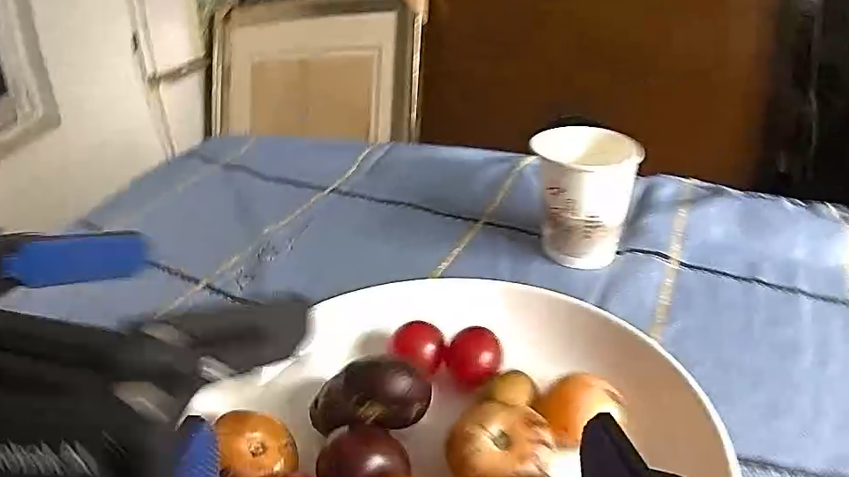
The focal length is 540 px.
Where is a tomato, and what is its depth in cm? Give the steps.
Location: (474, 354)
Endpoints: (451, 373), (497, 338)
Apparent span = √((497 − 451)² + (373 − 338)²) = 58 px
Physical span ≈ 2.9 cm
Distance from the camera = focal length × physical span ÷ apparent span = 540 × 2.9 ÷ 58 = 27.0 cm
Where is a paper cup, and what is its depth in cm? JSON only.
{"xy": [592, 219], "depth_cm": 34.2}
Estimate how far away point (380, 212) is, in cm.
45.7
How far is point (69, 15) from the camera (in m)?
1.061
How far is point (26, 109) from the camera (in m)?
1.108
